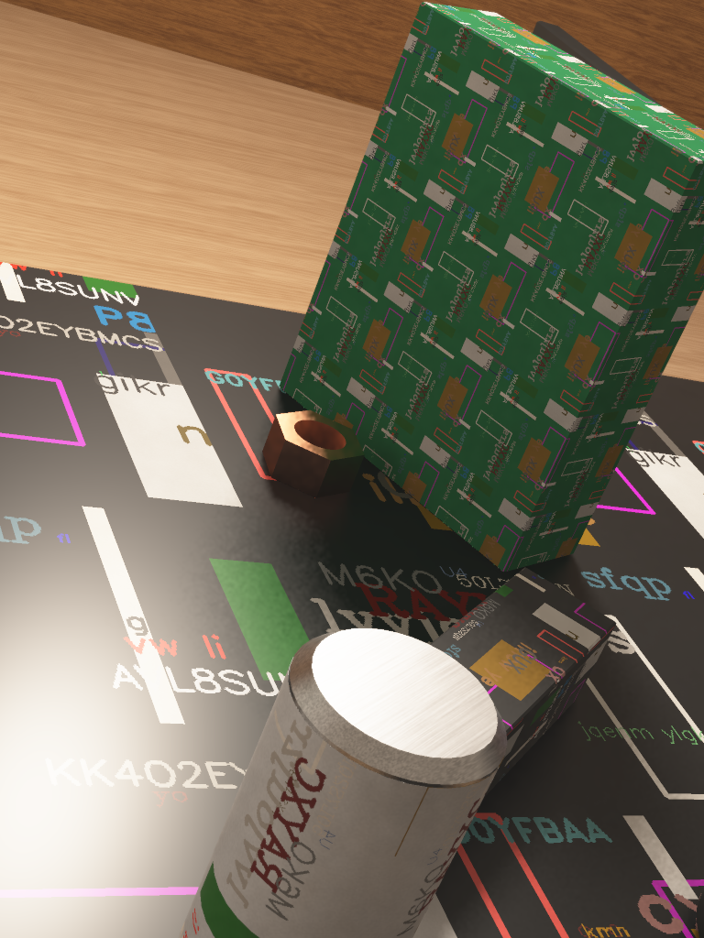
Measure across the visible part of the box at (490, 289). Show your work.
Physical size ≈ 20.7 cm
Edges: (395, 483), (599, 71)
Size in the image = sqrt((599 - 395)^2 + (483 - 71)^2) = 460 px
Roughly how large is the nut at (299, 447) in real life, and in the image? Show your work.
Physical size ≈ 4.3 cm
Edges: (268, 435), (356, 471)
Size in the image = sqrt((356 - 268)^2 + (471 - 435)^2) = 95 px
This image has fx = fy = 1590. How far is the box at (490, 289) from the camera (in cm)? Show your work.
Depth = focal length * physical size / size in the image = 1590 * 20.7 / 460 = 71.5 cm
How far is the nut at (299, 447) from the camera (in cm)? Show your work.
Depth = focal length * physical size / size in the image = 1590 * 4.3 / 95 = 72.0 cm
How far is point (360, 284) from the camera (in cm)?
74.8
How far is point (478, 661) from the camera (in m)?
0.56
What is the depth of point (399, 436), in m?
0.74
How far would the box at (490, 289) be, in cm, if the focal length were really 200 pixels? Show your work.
Depth = focal length * physical size / size in the image = 200 * 20.7 / 460 = 9.0 cm
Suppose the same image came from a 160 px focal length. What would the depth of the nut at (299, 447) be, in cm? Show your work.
Depth = focal length * physical size / size in the image = 160 * 4.3 / 95 = 7.2 cm
